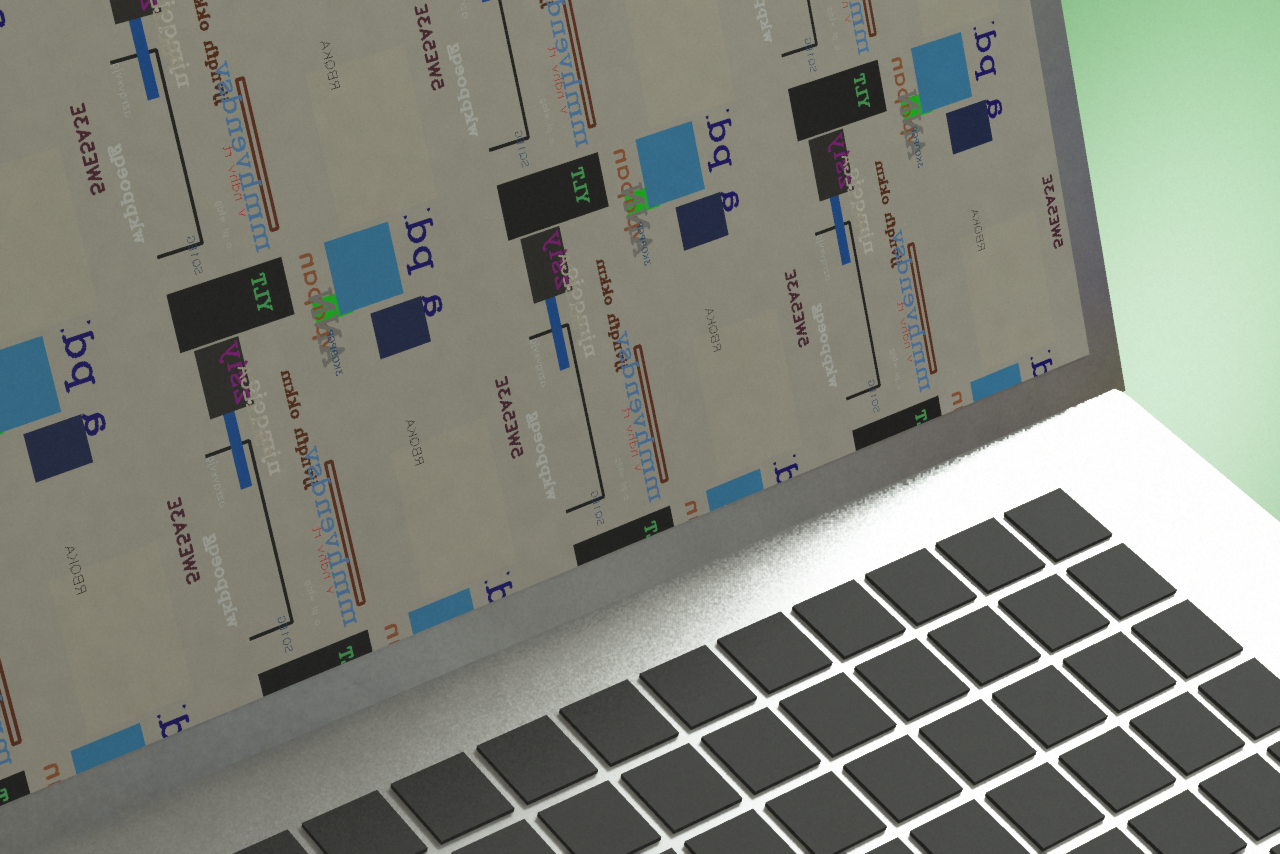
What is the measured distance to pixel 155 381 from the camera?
0.574 meters

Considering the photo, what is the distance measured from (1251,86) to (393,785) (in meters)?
0.349

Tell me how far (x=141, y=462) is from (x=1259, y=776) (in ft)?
0.719

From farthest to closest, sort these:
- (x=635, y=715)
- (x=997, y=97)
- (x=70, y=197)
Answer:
(x=997, y=97) > (x=635, y=715) > (x=70, y=197)

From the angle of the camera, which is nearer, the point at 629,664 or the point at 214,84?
the point at 214,84

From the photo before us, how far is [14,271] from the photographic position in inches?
21.89

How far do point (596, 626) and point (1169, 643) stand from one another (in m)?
0.114

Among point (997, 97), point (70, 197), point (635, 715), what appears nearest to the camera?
point (70, 197)

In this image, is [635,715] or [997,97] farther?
[997,97]

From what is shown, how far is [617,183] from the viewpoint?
24.72 inches

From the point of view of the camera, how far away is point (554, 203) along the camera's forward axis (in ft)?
2.033

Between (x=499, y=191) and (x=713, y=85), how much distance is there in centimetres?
5.4

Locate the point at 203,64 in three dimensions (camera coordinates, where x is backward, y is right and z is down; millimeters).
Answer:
(-573, -76, -63)

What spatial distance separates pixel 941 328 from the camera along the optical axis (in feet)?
2.231

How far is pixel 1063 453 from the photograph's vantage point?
69.2cm

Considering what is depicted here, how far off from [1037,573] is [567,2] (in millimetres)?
150

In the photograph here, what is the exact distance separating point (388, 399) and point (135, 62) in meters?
0.079

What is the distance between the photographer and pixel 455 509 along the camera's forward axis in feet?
2.012

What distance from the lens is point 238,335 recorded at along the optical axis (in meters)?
0.582

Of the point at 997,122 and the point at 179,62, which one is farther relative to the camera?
the point at 997,122

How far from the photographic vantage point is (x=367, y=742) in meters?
0.600

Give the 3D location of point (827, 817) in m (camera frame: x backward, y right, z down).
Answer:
(-0.601, 0.034, 0.071)

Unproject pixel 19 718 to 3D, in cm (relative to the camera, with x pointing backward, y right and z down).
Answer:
(-56.4, -10.6, 5.0)
